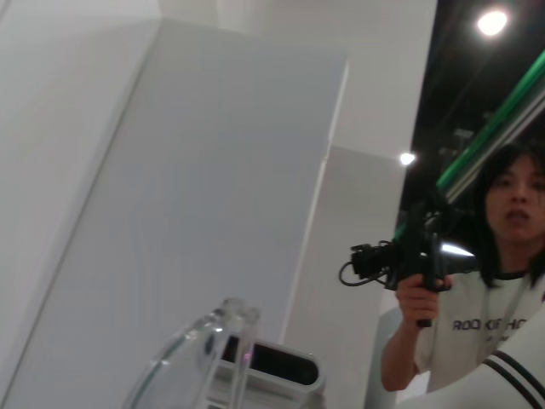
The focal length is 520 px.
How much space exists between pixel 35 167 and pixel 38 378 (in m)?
0.331

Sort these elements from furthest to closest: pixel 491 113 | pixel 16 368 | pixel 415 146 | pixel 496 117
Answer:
pixel 415 146, pixel 491 113, pixel 496 117, pixel 16 368

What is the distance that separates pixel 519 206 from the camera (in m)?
1.106

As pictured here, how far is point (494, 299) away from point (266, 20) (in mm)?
1703

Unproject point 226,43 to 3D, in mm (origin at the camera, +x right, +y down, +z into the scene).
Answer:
(-81, -323, 1029)

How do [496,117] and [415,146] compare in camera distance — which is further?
[415,146]

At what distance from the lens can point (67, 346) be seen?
82.5 centimetres

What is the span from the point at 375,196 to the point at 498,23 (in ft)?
6.692

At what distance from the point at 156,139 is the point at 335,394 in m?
1.258

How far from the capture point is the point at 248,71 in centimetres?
100.5

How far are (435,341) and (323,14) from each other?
1.696 metres

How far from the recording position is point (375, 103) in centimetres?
224.2

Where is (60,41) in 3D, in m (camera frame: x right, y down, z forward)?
(-0.280, -0.226, 0.713)

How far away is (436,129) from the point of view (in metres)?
5.488

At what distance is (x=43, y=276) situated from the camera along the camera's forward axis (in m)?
0.826

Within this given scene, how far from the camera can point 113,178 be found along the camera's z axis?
92.7cm

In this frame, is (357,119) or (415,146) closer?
(357,119)

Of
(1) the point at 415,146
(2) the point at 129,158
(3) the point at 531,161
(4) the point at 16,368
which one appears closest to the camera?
(4) the point at 16,368

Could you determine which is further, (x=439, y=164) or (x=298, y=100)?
(x=439, y=164)

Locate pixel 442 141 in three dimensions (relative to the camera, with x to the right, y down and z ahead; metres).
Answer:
(1.907, -0.723, 5.682)

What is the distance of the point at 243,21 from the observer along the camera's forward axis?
6.505 feet

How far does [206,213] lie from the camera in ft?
2.965

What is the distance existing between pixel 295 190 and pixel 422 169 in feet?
18.676
